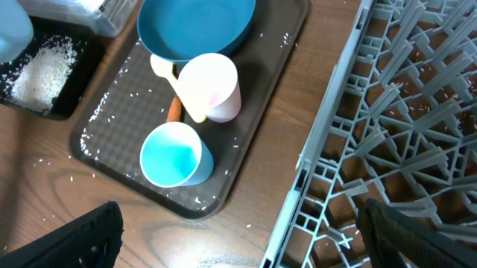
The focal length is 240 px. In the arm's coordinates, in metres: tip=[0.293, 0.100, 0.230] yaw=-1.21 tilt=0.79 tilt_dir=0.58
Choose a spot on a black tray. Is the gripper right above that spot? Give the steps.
Black tray: at (113, 136)
Spot straight below the gripper: (275, 219)
Gap right in the picture ≈ -0.261 m
Gap up in the picture ≈ 0.129 m
Picture right, in the arm's axes = (cos(yaw), sin(yaw)) = (cos(-1.21), sin(-1.21)) = (0.353, -0.936)
Picture up, in the arm's axes = (-sin(yaw), cos(yaw)) = (0.936, 0.353)
Move = gap right × picture right + gap up × picture up = -0.261 × (0.353, -0.936) + 0.129 × (0.936, 0.353) = (0.029, 0.290) m
Target = tip + move = (0.293, 0.100) + (0.029, 0.290) = (0.322, 0.390) m
Distance to move = √(0.029² + 0.290²) = 0.291 m
Lined up (within 0.02 m)? 0.291 ≥ 0.02, so no
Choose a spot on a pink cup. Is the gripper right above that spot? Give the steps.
Pink cup: at (207, 77)
Spot straight below the gripper: (275, 219)
Gap right in the picture ≈ -0.081 m
Gap up in the picture ≈ 0.185 m
Picture right, in the arm's axes = (cos(yaw), sin(yaw)) = (cos(-1.21), sin(-1.21)) = (0.353, -0.936)
Picture up, in the arm's axes = (-sin(yaw), cos(yaw)) = (0.936, 0.353)
Move = gap right × picture right + gap up × picture up = -0.081 × (0.353, -0.936) + 0.185 × (0.936, 0.353) = (0.145, 0.141) m
Target = tip + move = (0.293, 0.100) + (0.145, 0.141) = (0.438, 0.241) m
Distance to move = √(0.145² + 0.141²) = 0.202 m
Lined up (within 0.02 m)? 0.202 ≥ 0.02, so no
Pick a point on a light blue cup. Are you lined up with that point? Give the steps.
Light blue cup: at (176, 160)
Spot straight below the gripper: (275, 219)
Gap right in the picture ≈ -0.132 m
Gap up in the picture ≈ 0.078 m
Picture right, in the arm's axes = (cos(yaw), sin(yaw)) = (cos(-1.21), sin(-1.21)) = (0.353, -0.936)
Picture up, in the arm's axes = (-sin(yaw), cos(yaw)) = (0.936, 0.353)
Move = gap right × picture right + gap up × picture up = -0.132 × (0.353, -0.936) + 0.078 × (0.936, 0.353) = (0.026, 0.151) m
Target = tip + move = (0.293, 0.100) + (0.026, 0.151) = (0.319, 0.251) m
Distance to move = √(0.026² + 0.151²) = 0.153 m
Lined up (within 0.02 m)? 0.153 ≥ 0.02, so no
